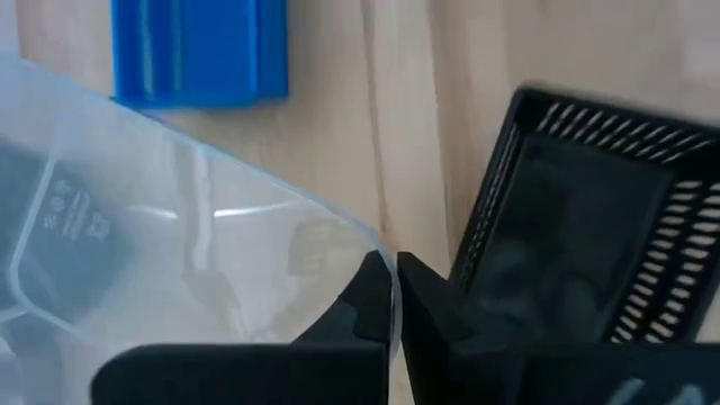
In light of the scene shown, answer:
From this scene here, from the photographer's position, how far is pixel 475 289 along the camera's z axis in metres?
0.247

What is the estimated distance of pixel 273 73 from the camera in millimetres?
247

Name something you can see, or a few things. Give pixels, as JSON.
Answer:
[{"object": "clear basket", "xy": [169, 259]}]

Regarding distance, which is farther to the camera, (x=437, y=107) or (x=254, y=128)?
(x=254, y=128)

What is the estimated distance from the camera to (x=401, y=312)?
0.092 metres

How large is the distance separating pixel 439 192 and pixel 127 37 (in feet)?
0.800

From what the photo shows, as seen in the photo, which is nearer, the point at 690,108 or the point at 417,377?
the point at 417,377

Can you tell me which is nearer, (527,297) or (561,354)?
(561,354)

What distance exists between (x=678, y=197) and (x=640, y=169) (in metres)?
0.024

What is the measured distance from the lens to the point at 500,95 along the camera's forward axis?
23.8 centimetres

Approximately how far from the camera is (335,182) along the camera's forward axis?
0.275 m

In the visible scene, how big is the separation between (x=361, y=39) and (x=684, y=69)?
19.9 cm

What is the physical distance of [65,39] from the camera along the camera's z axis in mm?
352

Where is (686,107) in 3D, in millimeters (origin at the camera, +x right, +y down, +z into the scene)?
(188, -57, 209)

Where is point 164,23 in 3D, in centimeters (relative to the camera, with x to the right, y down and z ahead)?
(-15.2, -14.1, 27.7)

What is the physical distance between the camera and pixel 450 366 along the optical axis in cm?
6.1

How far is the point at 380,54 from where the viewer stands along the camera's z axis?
0.854 feet

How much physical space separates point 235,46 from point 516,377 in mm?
317
